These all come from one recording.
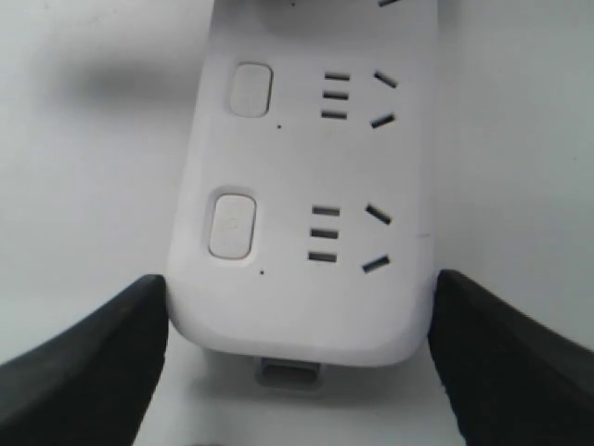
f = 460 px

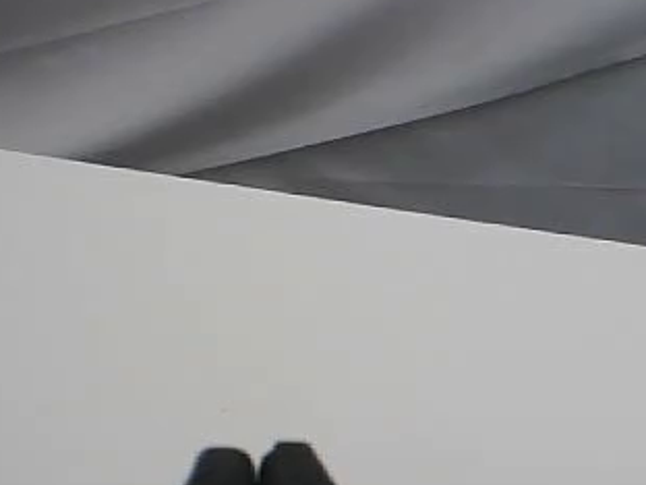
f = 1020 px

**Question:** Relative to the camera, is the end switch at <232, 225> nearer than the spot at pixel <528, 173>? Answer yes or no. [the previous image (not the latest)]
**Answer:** Yes.

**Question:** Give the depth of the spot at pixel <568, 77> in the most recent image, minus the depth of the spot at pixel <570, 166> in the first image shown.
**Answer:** 39.5 in.

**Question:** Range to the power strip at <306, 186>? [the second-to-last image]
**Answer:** 4.3 in.

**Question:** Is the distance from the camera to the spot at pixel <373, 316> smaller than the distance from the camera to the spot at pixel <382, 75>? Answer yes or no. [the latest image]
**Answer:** Yes.

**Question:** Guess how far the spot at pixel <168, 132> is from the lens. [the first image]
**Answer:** 6.2 in.

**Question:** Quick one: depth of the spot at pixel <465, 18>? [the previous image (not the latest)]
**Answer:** 6.9 in.

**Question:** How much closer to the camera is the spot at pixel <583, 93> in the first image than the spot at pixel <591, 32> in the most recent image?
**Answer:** 38.2 in.

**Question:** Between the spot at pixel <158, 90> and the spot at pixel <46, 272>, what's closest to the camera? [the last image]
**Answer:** The spot at pixel <46, 272>.

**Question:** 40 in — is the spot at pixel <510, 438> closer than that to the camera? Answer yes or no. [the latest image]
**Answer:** Yes.

